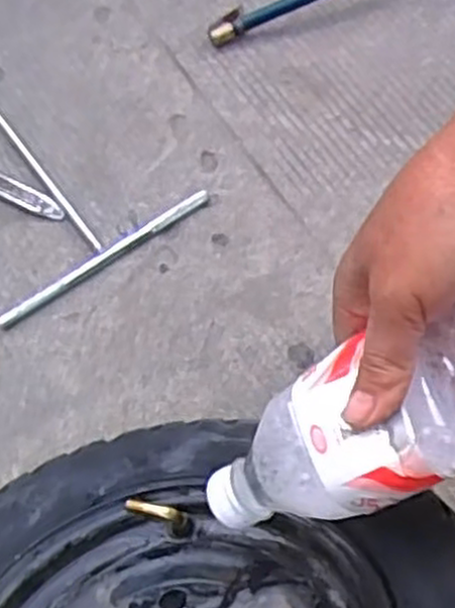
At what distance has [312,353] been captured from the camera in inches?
21.68

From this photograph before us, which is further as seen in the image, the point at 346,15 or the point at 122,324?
the point at 346,15

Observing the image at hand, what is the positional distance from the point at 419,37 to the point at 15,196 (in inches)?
13.78

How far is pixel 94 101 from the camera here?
2.171ft

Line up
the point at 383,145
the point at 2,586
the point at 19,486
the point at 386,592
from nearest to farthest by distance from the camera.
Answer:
the point at 386,592, the point at 2,586, the point at 19,486, the point at 383,145

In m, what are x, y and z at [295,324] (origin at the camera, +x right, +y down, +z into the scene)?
(0.049, 0.016, 0.560)

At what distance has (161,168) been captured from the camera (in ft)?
2.067

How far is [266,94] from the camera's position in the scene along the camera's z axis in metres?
0.653

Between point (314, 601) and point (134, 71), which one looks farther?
point (134, 71)

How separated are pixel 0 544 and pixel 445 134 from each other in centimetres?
30.3

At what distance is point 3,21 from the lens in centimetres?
71.0

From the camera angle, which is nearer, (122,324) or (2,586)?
(2,586)

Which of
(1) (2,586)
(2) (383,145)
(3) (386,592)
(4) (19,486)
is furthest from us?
(2) (383,145)

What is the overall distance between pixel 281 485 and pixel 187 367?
216 mm

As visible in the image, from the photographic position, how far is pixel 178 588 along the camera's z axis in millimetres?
406

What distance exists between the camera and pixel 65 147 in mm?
645

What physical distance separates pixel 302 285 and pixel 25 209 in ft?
0.721

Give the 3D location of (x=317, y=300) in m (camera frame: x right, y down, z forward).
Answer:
(0.065, -0.002, 0.565)

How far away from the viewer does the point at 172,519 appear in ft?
1.378

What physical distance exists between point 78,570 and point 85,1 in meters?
0.492

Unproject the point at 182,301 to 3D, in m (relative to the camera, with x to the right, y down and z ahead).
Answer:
(-0.032, -0.001, 0.574)

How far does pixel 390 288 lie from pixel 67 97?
43.7 cm

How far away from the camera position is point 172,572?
1.355ft
